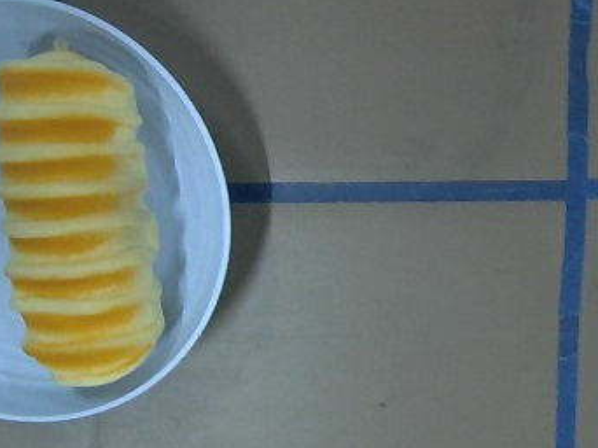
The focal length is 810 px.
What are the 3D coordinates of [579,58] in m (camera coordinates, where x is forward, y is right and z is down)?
(0.366, 0.129, -0.077)

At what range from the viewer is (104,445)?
44.0cm

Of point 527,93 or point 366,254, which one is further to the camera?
point 366,254

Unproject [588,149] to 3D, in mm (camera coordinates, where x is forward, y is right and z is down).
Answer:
(372, 136, -35)

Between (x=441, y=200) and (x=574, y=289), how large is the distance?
79 mm

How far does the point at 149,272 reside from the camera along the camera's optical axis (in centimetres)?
39.6

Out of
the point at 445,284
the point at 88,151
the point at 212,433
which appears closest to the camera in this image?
the point at 88,151

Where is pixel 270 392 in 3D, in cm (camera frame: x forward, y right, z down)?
(42.0, -1.5, 8.7)

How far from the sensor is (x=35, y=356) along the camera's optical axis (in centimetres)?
39.3

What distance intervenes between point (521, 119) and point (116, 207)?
0.190 metres

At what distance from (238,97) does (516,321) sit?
0.173 metres

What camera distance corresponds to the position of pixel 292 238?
1.324 feet

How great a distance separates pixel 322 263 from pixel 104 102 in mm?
124

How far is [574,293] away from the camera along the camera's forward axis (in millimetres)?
385

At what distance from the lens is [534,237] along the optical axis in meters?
0.383

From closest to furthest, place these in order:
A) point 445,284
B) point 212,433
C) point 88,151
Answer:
point 88,151 → point 445,284 → point 212,433

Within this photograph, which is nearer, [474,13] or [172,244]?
[474,13]

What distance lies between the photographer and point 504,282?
38.9 centimetres

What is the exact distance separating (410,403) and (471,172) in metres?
0.122

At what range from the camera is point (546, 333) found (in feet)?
1.281

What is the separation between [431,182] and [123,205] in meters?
0.142

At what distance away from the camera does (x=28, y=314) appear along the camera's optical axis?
0.386 metres
